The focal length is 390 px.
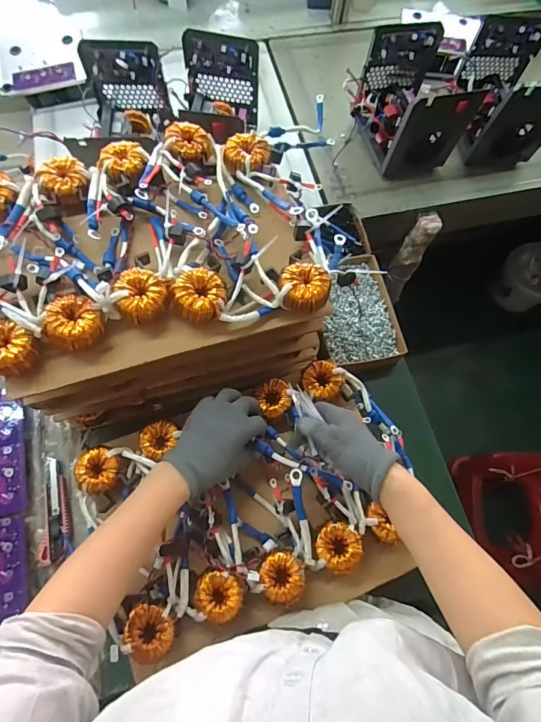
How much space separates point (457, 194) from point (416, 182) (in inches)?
3.62

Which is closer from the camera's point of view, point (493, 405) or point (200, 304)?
point (200, 304)

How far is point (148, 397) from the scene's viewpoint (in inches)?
23.09

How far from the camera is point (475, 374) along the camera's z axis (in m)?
1.719

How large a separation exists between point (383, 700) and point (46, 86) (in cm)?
120.7

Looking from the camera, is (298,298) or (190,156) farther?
(190,156)

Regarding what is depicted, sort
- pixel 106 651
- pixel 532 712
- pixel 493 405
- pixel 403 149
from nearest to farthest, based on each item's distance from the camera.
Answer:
pixel 532 712 < pixel 106 651 < pixel 403 149 < pixel 493 405

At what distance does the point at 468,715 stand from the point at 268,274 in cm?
42.9

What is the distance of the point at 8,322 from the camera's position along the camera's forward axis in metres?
0.435

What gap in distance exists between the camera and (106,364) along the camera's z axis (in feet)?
1.507

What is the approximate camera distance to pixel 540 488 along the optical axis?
37.90 inches

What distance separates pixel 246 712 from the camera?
264 mm

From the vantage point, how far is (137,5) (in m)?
1.042

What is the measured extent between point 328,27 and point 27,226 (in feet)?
3.382

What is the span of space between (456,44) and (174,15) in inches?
28.99

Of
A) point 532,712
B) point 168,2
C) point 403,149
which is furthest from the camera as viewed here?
point 168,2

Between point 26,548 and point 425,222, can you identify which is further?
point 425,222

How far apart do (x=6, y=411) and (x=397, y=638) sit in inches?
25.04

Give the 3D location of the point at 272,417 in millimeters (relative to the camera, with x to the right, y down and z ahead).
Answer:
(3, 79, 558)

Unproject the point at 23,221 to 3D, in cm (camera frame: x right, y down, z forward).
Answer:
(-30.1, -17.0, 48.1)

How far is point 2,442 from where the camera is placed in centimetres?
61.9

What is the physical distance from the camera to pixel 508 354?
5.365 feet

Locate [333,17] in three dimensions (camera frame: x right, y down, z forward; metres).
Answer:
(0.167, -0.913, 1.051)
